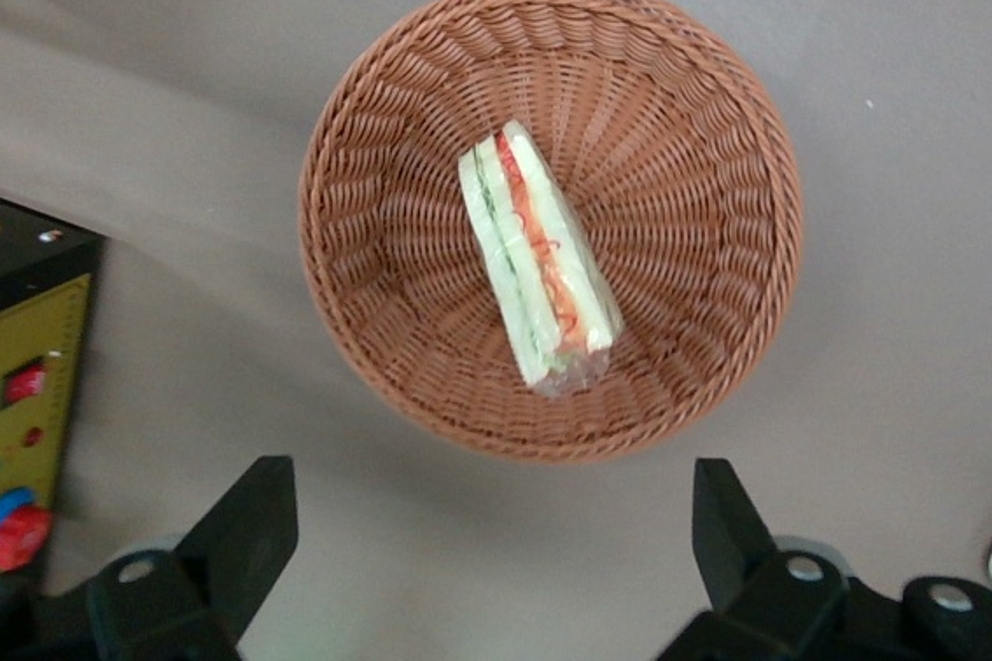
* **the plastic-wrapped triangular white-bread sandwich at [558, 310] lateral side:** right
* **the plastic-wrapped triangular white-bread sandwich at [558, 310] distance along gripper axis:** 17.8 cm
